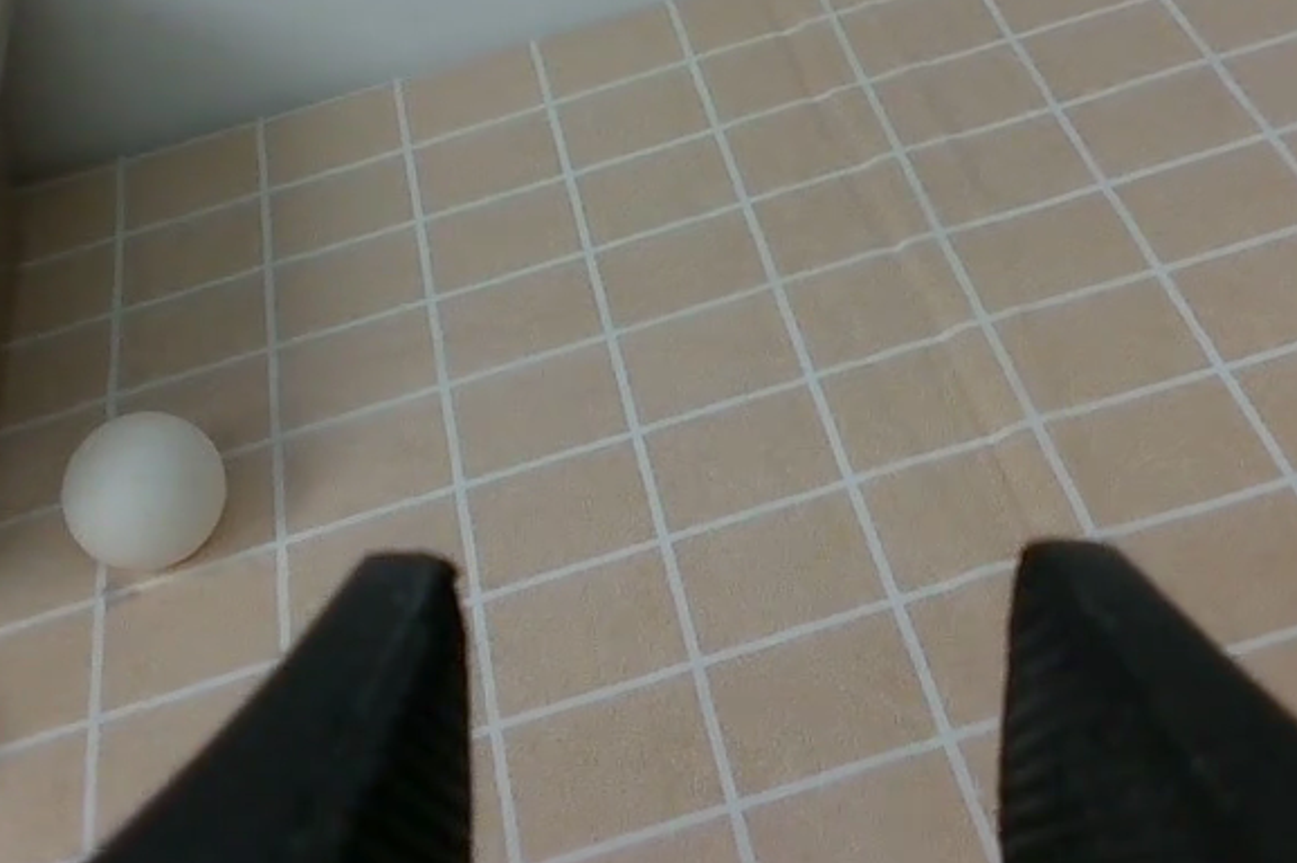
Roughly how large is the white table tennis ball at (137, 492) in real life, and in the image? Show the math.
Actual span ≈ 4.0 cm
Edge pixels: (61, 492), (223, 492)
Span in the image = 223 - 61 = 162 px
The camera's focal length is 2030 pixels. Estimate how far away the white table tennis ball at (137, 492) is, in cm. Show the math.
Depth = focal length × actual span / span in the image = 2030 × 4.0 / 162 = 50.1 cm
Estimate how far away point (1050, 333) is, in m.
0.526
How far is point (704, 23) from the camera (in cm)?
67.7
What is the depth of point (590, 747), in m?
0.457
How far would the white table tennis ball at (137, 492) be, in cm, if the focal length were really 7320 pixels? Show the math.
Depth = focal length × actual span / span in the image = 7320 × 4.0 / 162 = 180.7 cm
